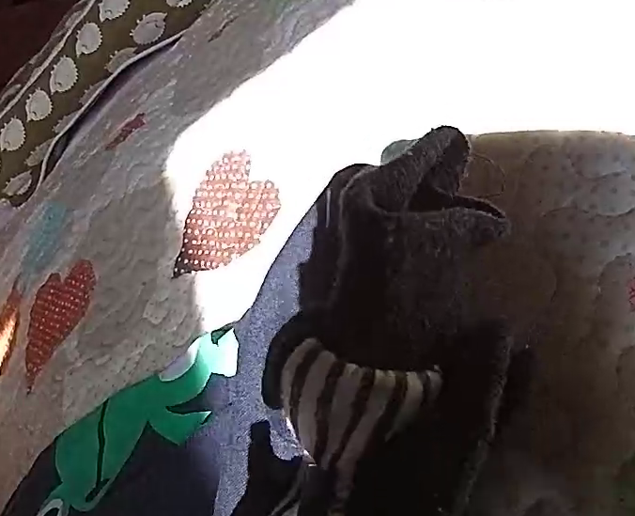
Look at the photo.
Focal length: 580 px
The spot at <206, 13> is it farther from camera than the spot at <502, 427>? Yes or no?
=> Yes
How far apart are the spot at <32, 185> and the spot at <517, 354> in real space, point to point? Answer in mm. No need to be exact. Digits only.
=> 626
What's the depth of the spot at <478, 116> in this frame? Answer in mm. No need to be exact. Digits only.
=> 185
What distance is the spot at <359, 217> from the camera at? Answer in mm. No need to be exact. Digits only.
=> 130
How far away does the spot at <624, 382> sit from the point where this was shot? Answer in mm. No need to be exact. Digits only.
=> 112
Give the depth of the spot at <517, 354> relative to the camera. Answer in mm. No need to be exact. Digits only.
=> 133
